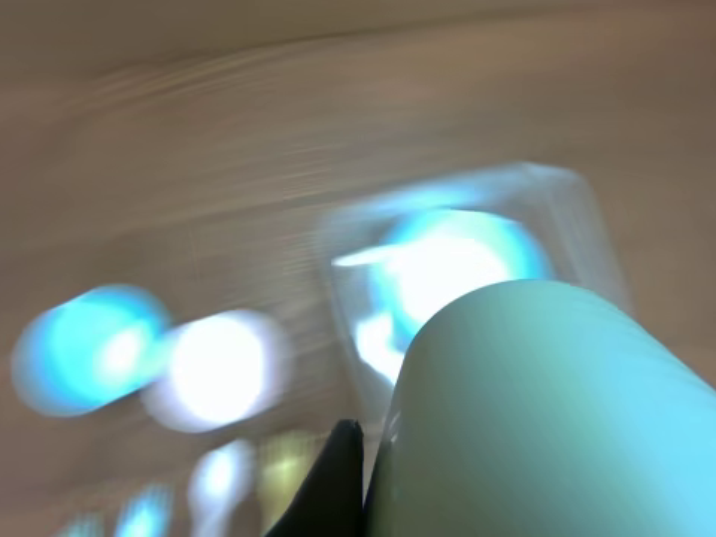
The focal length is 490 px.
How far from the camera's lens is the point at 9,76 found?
0.467 m

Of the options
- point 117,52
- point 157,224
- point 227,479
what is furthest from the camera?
point 117,52

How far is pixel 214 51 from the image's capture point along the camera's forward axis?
0.481 m

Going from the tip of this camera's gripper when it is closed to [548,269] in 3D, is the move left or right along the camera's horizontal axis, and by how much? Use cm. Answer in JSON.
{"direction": "right", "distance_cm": 17.7}

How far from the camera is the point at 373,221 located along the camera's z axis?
454mm

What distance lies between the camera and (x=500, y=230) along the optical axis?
401 mm

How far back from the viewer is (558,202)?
0.466 m

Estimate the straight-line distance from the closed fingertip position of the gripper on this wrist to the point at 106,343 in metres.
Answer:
0.318

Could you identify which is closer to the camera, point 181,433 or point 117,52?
point 181,433

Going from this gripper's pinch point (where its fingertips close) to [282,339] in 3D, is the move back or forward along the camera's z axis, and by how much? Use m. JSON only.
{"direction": "forward", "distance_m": 0.334}

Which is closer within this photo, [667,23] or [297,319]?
[297,319]

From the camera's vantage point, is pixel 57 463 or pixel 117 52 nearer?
pixel 57 463

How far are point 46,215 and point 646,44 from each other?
62.6 cm

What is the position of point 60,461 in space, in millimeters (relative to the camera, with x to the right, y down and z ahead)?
(-241, 157, 401)

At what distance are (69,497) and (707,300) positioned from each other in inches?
23.45

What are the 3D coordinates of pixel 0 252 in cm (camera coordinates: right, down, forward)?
(-31.1, -1.4, 43.4)

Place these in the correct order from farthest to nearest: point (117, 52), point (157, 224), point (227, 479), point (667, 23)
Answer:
point (667, 23)
point (117, 52)
point (157, 224)
point (227, 479)

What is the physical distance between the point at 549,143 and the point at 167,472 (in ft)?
1.516

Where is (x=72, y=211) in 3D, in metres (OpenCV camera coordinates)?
(-0.255, -0.051, 0.444)

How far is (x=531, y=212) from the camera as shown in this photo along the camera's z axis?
1.520 ft

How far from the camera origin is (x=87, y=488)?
1.306ft

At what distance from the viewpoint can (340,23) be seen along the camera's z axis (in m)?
0.479

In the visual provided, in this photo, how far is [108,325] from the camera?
358 mm

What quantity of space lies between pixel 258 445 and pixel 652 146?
1.575 feet

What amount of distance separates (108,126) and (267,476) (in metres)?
0.349

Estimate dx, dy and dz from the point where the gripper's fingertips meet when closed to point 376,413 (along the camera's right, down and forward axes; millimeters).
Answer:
(13, 92, 324)

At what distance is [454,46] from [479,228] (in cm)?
22.0
